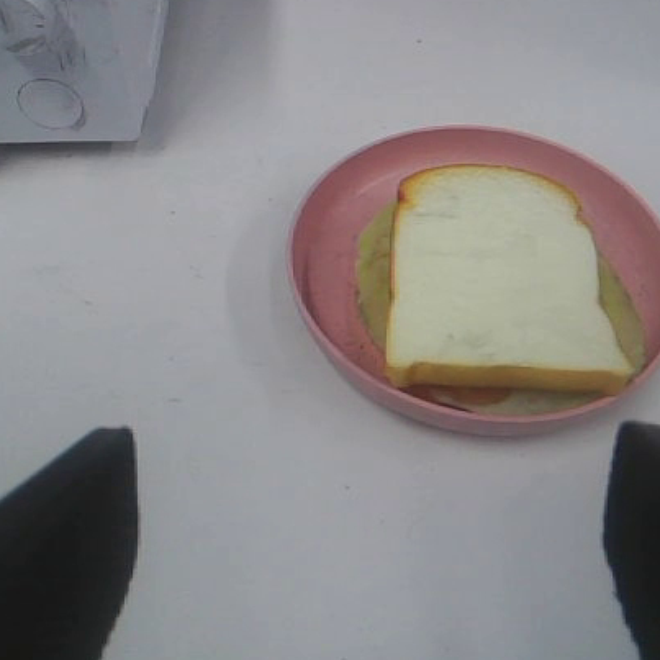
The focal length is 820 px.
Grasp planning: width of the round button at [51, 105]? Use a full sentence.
To fit around the round button at [51, 105], the fingers should spread 0.036 metres.

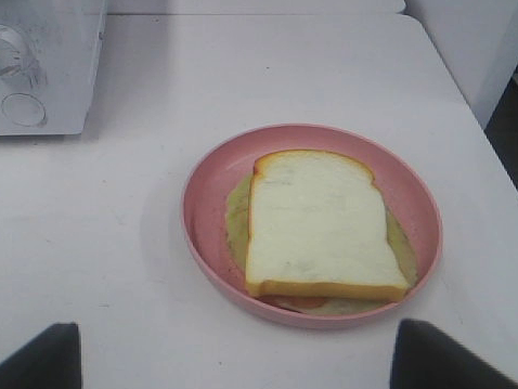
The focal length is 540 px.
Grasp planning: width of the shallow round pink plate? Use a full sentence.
To fit around the shallow round pink plate, the fingers should spread 0.205 metres.

